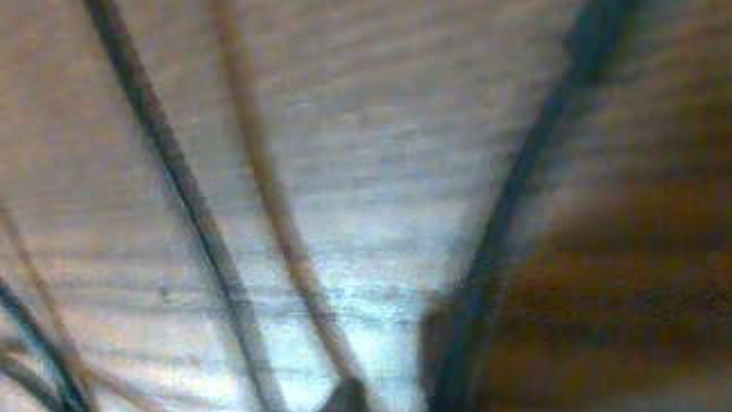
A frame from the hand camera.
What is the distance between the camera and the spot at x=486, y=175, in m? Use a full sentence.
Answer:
The spot at x=486, y=175 is at a depth of 0.080 m.
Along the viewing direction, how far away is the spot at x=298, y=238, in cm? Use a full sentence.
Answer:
Seen from the camera, the spot at x=298, y=238 lies at a depth of 10.4 cm.
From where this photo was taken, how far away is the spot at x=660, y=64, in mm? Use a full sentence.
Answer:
The spot at x=660, y=64 appears at a camera distance of 64 mm.
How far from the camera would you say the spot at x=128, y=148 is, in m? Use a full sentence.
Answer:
From the lens, the spot at x=128, y=148 is about 0.121 m away.
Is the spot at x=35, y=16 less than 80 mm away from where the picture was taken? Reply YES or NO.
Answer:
NO
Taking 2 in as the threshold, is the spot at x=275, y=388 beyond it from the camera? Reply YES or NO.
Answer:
YES
